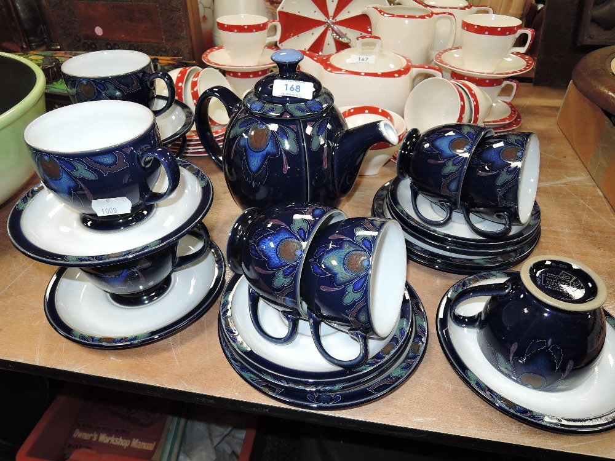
Operator: Is the camera closer to the blue teacup at (540, 323) than to the dark blue glazed pottery at (287, 140)? (yes/no)
Robot: yes
Operator: Next: the white saucer with red rim at (500, 71) or the blue saucer at (105, 248), which is closer to the camera?
Robot: the blue saucer
Operator: Tell me the distance from the viewpoint to the point at (77, 373).
Robot: ~22.7 inches
Operator: Camera-to-point at (135, 378) range?
Robot: ~22.5 inches
Operator: the depth at the point at (218, 374)?
Robot: ~22.6 inches
Operator: Measure the blue teacup at (540, 323) to the white saucer with red rim at (500, 71), straight line.
Robot: ~20.9 inches
Operator: Tell me if the point at (113, 311) is beyond 36 inches from the camera. (yes/no)
Robot: no
